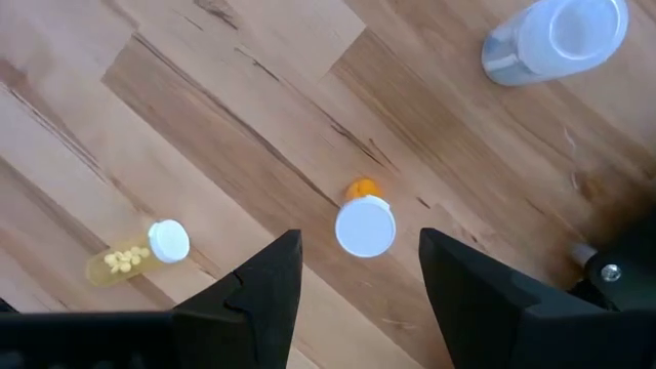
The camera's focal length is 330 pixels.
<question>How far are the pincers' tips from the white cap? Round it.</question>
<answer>4 cm</answer>
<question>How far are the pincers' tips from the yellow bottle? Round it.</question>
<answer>19 cm</answer>
